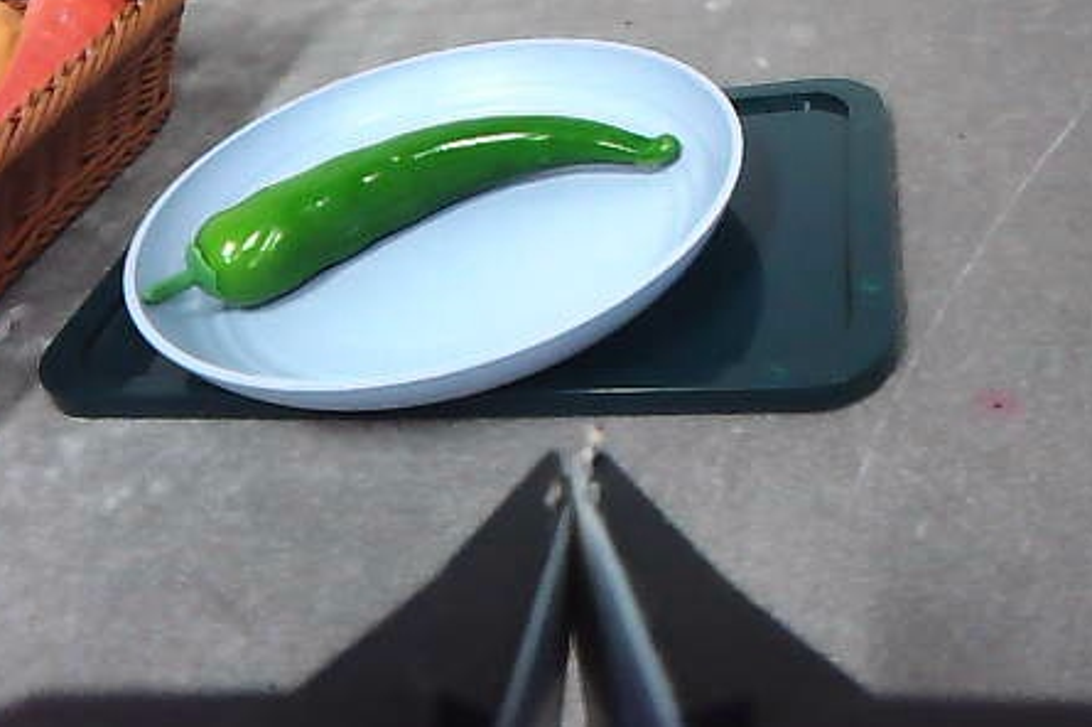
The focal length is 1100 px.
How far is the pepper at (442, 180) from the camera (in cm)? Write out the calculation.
Physical size ≈ 14.4 cm
Opposite edges: (185, 268), (605, 125)
Size in the image = √((605 − 185)² + (268 − 125)²) = 444 px
Distance from the camera = focal length × physical size ÷ size in the image = 1100 × 14.4 ÷ 444 = 35.7 cm
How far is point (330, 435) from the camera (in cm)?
31.4
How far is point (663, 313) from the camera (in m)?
0.32
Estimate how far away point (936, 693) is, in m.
0.22
